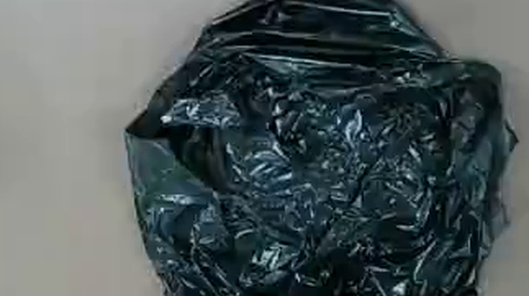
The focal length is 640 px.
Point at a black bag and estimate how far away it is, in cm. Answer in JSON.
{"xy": [320, 156], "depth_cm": 56.8}
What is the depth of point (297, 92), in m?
0.542
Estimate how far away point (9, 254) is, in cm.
62.6
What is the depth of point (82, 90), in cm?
58.3
